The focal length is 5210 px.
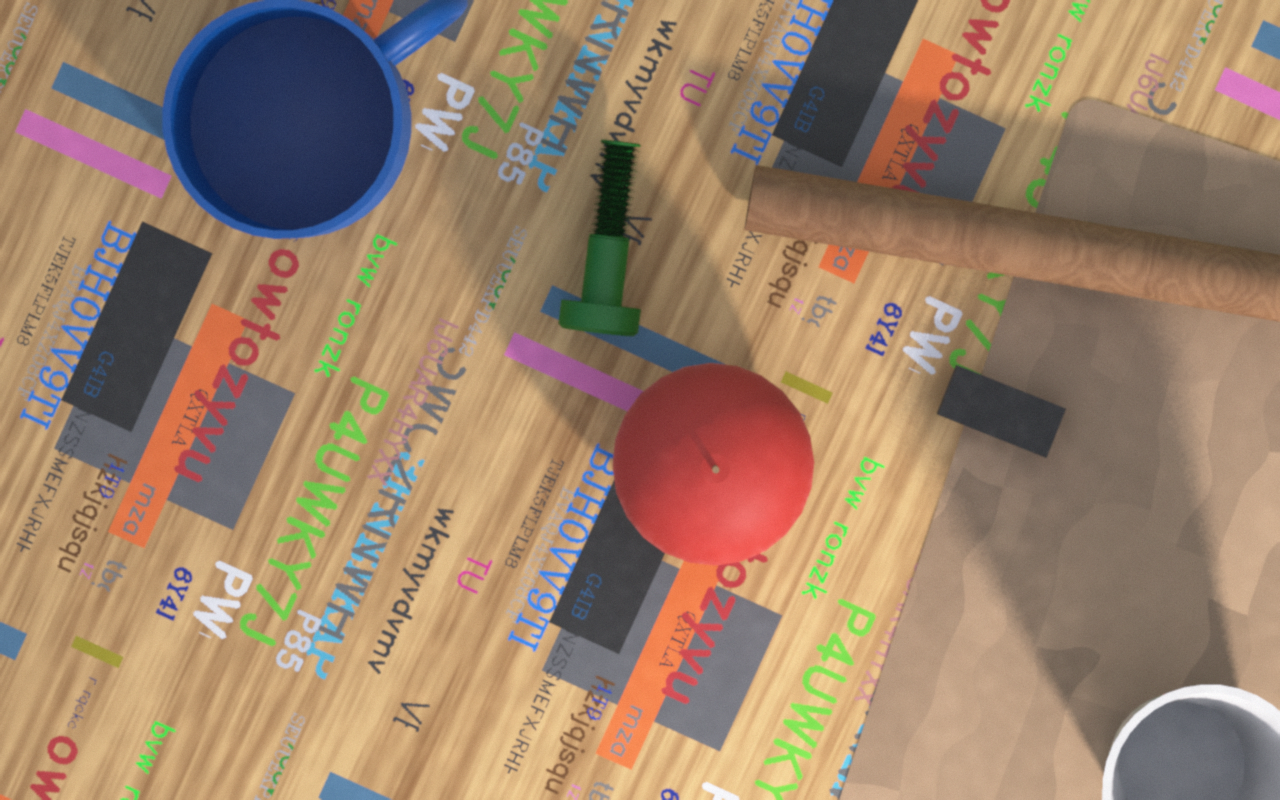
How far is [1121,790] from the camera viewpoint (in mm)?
1975

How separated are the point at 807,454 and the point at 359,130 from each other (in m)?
0.21

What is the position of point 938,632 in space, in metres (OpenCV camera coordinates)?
(0.114, 0.089, 1.985)

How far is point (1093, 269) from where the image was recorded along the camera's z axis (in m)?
1.96

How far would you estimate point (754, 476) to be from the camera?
1915 millimetres

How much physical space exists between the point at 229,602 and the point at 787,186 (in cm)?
26.5

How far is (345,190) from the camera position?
1974mm

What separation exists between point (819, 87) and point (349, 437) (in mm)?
222

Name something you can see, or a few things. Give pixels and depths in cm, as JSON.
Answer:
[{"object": "bolt", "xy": [607, 253], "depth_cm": 195.6}, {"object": "mug", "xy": [293, 114], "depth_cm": 197.3}]

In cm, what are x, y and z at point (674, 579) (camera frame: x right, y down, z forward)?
(1.3, 6.8, 198.4)

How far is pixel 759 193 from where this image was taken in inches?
76.89

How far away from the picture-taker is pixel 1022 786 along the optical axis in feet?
6.52

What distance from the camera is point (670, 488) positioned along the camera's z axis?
191.7cm

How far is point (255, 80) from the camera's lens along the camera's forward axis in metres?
1.97

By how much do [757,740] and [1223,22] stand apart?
0.33m
